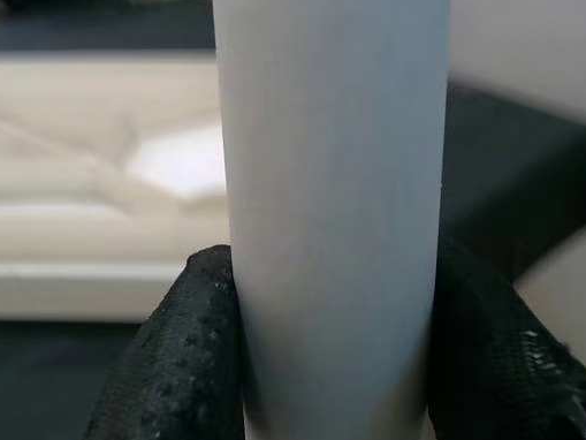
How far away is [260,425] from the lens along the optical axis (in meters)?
0.080

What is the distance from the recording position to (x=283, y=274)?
6.7cm

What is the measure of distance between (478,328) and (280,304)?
0.028 meters

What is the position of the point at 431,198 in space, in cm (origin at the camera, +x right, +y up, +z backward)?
(2.0, 0.3, -6.8)

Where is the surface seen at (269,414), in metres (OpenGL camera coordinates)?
(-0.004, -0.032, -0.077)

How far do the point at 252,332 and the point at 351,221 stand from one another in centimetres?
2.5

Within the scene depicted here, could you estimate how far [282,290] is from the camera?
6.8 cm

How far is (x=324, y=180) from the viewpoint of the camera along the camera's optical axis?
0.062 meters

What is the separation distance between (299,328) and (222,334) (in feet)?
0.037

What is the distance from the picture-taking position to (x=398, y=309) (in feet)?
0.225

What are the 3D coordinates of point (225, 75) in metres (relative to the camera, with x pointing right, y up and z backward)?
(-0.010, 0.021, -0.066)

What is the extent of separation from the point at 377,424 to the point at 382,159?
0.042 m

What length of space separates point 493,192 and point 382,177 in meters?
0.332

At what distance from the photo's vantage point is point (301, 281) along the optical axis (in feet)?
0.218

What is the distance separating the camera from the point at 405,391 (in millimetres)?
75

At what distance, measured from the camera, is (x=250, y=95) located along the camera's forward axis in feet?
0.206

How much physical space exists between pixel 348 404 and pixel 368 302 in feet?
0.058

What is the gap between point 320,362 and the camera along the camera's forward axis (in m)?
0.070
